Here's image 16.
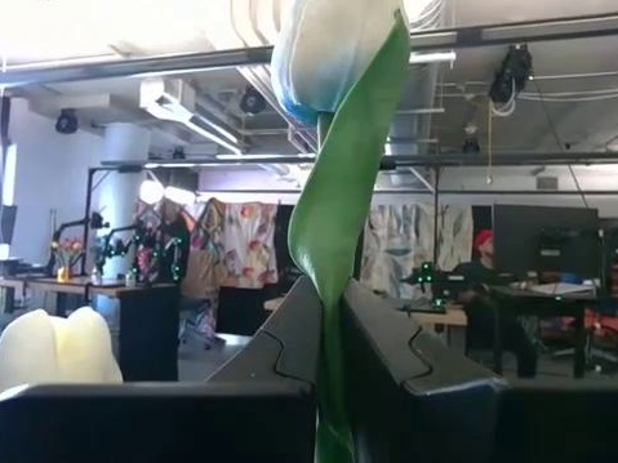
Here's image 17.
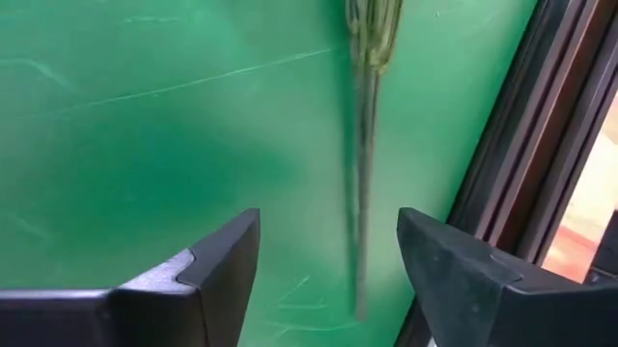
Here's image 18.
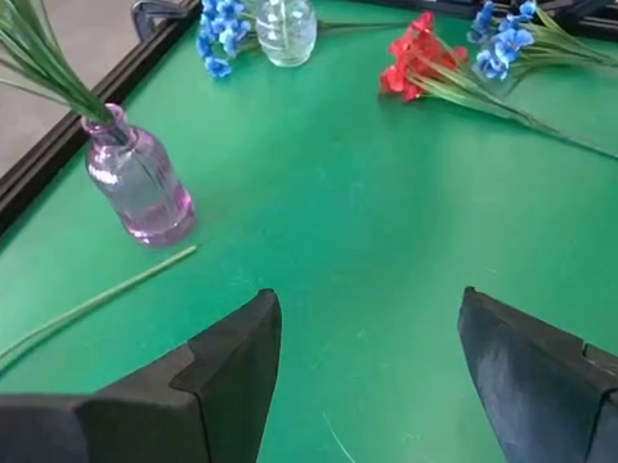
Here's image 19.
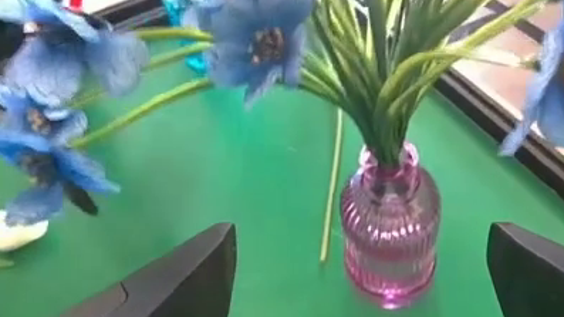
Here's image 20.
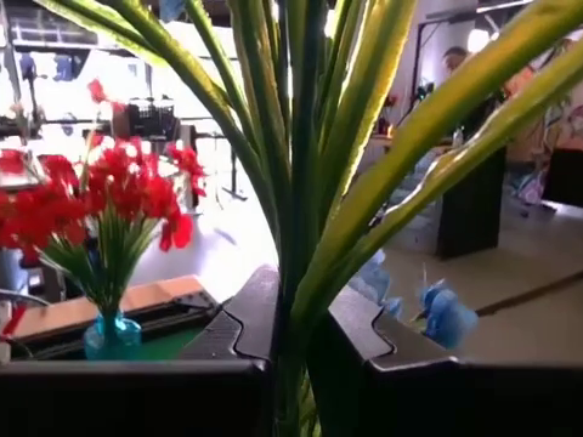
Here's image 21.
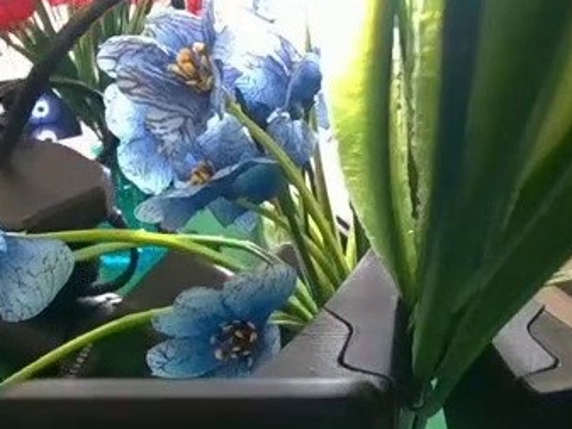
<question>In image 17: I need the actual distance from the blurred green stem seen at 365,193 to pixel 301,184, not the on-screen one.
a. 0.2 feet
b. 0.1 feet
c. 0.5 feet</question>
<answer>b</answer>
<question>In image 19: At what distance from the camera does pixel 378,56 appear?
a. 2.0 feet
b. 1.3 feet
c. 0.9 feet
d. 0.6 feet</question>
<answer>d</answer>
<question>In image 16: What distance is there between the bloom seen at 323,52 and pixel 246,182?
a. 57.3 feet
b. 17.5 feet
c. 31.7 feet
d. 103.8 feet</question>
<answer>b</answer>
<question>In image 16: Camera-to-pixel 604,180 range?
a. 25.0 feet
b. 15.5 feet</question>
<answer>b</answer>
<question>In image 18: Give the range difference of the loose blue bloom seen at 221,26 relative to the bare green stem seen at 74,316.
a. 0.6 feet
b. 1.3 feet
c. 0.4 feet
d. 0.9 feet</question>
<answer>a</answer>
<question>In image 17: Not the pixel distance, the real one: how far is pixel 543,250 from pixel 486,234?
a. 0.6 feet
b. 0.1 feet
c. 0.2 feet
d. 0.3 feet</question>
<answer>c</answer>
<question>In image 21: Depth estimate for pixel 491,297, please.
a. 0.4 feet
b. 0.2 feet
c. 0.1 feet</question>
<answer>b</answer>
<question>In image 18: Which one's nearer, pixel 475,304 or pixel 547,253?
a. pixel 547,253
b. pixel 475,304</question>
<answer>b</answer>
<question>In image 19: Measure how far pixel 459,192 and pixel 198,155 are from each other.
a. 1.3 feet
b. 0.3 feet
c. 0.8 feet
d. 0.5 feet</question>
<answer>c</answer>
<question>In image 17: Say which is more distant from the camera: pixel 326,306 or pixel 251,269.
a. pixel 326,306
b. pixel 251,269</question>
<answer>a</answer>
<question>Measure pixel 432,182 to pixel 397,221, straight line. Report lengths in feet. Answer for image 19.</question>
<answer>0.1 feet.</answer>
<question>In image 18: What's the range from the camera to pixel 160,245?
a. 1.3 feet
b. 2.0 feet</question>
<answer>a</answer>
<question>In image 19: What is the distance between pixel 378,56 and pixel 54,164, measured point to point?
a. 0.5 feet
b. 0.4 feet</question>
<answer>b</answer>
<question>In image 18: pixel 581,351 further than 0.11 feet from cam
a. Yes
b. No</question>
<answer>a</answer>
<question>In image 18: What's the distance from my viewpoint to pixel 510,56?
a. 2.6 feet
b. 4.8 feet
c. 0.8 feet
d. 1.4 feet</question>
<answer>d</answer>
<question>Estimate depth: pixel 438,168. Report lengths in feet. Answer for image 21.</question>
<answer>0.2 feet.</answer>
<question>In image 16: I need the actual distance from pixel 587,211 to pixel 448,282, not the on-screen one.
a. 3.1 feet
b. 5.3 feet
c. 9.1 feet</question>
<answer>a</answer>
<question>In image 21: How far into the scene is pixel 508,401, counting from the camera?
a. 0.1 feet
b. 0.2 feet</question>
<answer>b</answer>
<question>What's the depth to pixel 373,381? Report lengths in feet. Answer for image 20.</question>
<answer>0.2 feet.</answer>
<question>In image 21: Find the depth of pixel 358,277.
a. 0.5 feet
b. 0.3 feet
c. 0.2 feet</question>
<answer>b</answer>
